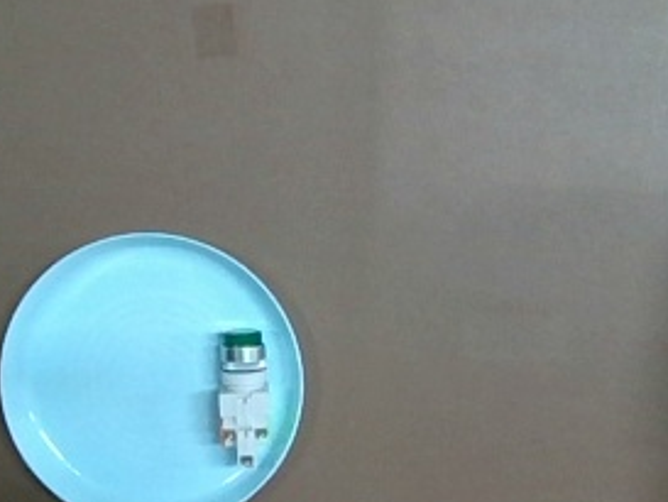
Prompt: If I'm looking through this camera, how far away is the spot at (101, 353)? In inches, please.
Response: 22.9 in

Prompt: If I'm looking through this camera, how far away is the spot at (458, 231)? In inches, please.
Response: 23.3 in

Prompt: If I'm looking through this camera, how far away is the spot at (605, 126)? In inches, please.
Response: 23.3 in

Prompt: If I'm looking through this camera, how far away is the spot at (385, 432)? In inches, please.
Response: 23.4 in

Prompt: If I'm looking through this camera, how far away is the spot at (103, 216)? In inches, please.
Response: 22.9 in

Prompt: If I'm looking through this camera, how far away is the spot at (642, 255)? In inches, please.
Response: 23.4 in

